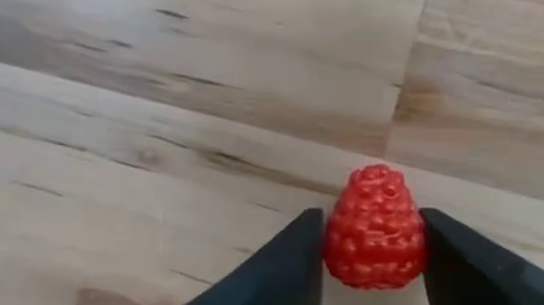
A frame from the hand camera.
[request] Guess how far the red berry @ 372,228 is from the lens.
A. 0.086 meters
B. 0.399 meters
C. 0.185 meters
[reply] A
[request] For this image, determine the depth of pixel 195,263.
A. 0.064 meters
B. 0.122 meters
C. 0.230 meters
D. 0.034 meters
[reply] B
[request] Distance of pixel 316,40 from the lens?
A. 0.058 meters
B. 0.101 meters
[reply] B
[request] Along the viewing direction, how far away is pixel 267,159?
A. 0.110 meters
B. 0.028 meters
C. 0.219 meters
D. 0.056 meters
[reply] A
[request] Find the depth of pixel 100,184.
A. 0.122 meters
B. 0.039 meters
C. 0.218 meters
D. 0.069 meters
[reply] A
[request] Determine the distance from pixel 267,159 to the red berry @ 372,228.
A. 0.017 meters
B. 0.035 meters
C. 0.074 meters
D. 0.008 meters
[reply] B
